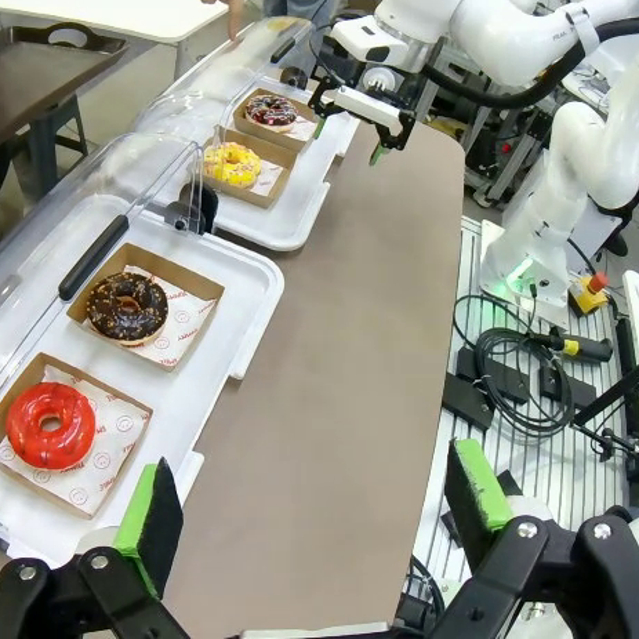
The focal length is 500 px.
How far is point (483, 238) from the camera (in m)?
1.065
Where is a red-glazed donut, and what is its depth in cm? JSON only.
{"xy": [57, 449], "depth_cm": 43.8}
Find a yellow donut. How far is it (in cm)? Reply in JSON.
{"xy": [232, 163], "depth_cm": 75.2}
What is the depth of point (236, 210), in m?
0.718
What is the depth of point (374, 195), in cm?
82.5
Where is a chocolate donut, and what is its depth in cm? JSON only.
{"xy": [127, 308], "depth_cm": 55.6}
